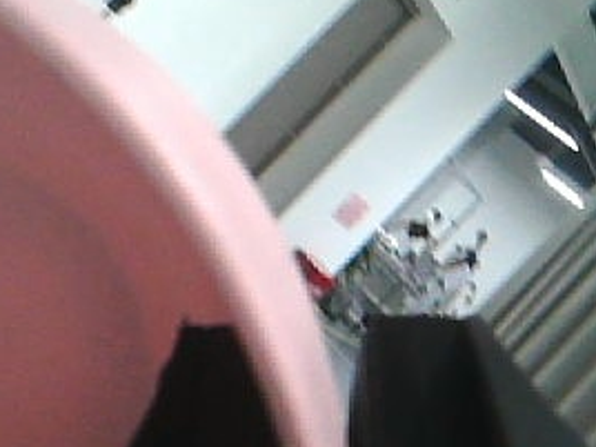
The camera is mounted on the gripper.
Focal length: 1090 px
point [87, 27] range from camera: 10 cm
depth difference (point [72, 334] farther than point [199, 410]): 6 cm
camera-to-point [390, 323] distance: 11 cm
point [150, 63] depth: 12 cm
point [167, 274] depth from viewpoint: 14 cm
